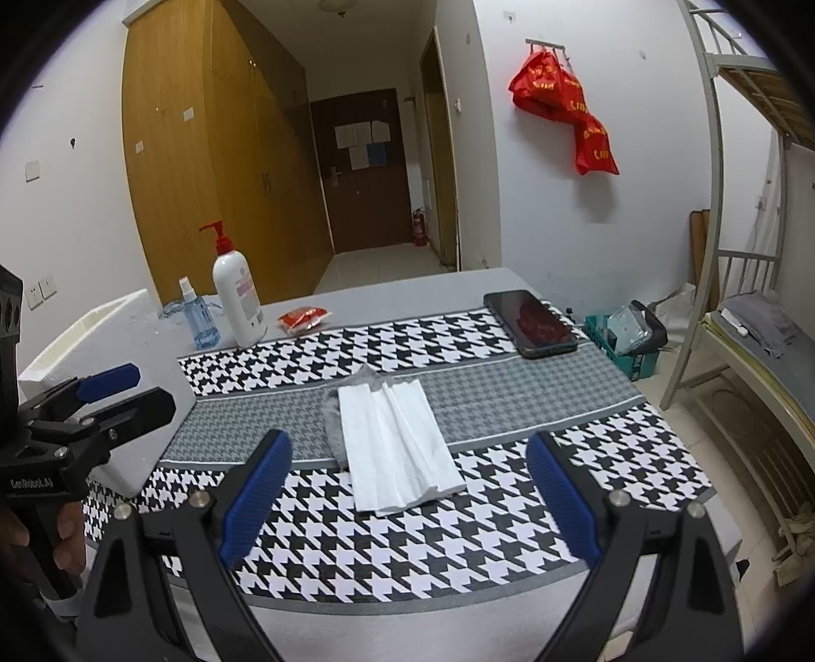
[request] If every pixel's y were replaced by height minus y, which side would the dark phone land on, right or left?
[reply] right
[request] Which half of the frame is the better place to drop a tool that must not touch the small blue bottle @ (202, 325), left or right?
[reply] right
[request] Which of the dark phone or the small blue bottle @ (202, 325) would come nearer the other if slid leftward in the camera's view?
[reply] the dark phone
